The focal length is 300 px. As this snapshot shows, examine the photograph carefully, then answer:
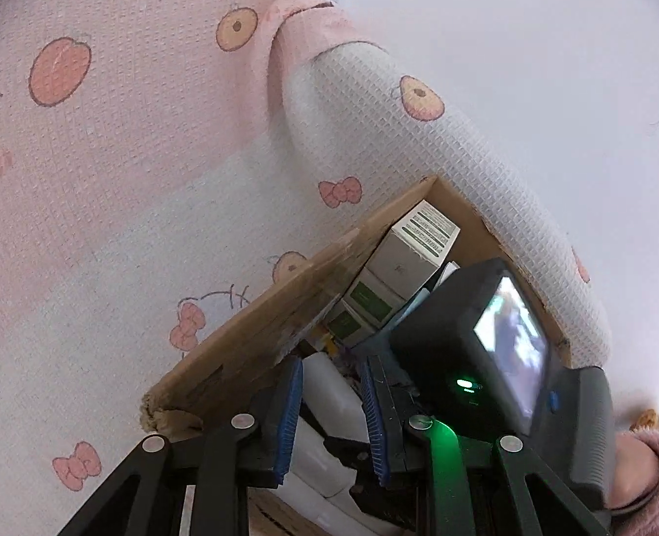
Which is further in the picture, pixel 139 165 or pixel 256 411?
pixel 139 165

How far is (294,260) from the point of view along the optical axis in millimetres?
371

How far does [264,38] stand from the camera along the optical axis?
0.880 feet

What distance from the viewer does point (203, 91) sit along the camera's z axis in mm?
286

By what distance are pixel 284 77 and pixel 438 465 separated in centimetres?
36.2

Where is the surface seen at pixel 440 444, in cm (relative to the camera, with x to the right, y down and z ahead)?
(2.7, 4.3, 6.1)

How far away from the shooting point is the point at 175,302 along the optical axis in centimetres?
28.6

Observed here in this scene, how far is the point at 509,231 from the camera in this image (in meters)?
0.27

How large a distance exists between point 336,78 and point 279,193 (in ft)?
0.54

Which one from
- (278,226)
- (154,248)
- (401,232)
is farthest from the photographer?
(278,226)

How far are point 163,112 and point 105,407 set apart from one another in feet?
1.01

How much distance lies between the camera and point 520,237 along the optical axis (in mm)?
264

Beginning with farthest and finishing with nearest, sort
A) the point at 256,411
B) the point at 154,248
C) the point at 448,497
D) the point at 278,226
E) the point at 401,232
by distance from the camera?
the point at 278,226, the point at 154,248, the point at 401,232, the point at 256,411, the point at 448,497

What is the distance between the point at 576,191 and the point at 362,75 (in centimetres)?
32.3

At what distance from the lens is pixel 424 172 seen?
287 mm

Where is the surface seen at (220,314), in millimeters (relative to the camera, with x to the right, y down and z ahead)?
(-117, 49, 306)

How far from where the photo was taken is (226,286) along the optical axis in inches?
12.67

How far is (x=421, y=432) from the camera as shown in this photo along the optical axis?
67mm

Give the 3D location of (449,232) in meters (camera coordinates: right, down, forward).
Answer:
(0.109, -0.034, 0.260)

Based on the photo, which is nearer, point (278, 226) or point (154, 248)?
point (154, 248)

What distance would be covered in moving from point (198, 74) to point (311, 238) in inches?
9.95

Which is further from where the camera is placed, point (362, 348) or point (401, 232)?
point (362, 348)

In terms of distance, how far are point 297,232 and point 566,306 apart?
1.114 ft
